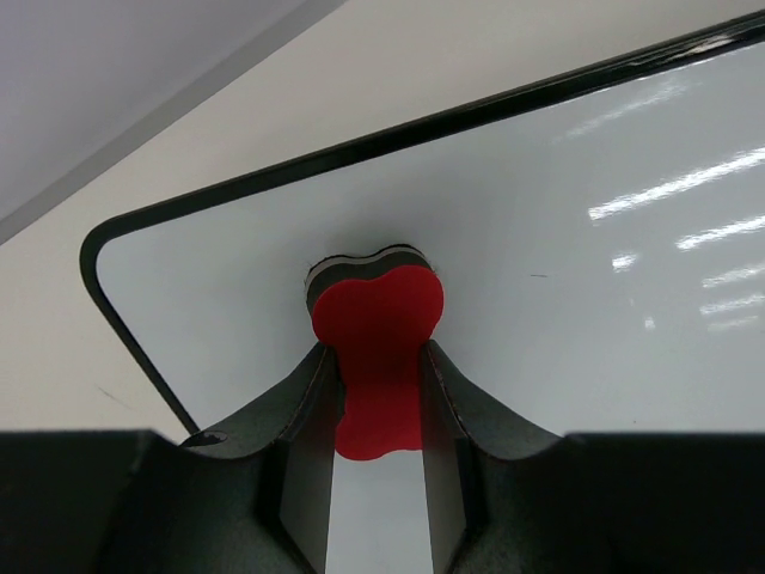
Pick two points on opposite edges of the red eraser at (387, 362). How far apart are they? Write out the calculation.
Physical size ~ 6.5 cm
Endpoints: (367, 257), (405, 450)
Size in pixels = sqrt((405 - 367)**2 + (450 - 257)**2) = 197 px
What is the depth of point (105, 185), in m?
0.402
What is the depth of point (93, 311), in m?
0.405
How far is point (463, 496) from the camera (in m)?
0.060
